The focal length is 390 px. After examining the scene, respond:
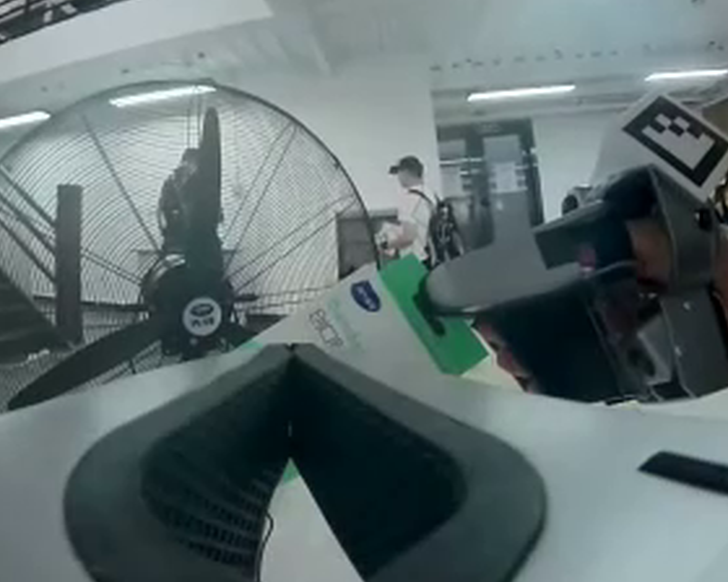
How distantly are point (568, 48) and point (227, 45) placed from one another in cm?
347.6

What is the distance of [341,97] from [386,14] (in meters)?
0.890

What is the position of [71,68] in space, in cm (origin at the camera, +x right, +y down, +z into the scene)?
(-253.3, -177.2, 239.9)

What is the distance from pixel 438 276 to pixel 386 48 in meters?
3.720

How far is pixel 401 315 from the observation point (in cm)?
20.5

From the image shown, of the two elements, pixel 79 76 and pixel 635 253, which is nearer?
pixel 635 253

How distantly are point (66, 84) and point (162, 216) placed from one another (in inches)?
149.33

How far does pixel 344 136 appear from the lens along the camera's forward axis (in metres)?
3.346

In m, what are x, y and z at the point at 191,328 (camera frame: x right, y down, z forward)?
(-0.259, 0.069, 0.585)

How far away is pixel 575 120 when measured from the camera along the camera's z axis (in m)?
4.374

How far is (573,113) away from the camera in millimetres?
4359

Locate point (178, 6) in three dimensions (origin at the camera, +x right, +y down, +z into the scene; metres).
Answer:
(-1.354, -2.052, 2.142)

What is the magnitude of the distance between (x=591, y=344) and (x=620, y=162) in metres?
0.099

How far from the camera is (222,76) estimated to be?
125.10 inches

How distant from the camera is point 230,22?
2169 millimetres

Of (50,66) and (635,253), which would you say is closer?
(635,253)

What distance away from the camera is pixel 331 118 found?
10.882ft

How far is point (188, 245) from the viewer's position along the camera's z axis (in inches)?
23.38

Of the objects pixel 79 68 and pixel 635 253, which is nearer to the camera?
pixel 635 253

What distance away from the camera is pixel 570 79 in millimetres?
3820

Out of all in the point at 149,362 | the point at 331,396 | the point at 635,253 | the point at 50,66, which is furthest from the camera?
the point at 50,66

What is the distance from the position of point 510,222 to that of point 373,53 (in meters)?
2.630

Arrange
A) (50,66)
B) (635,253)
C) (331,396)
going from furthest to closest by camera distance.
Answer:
(50,66) > (635,253) > (331,396)
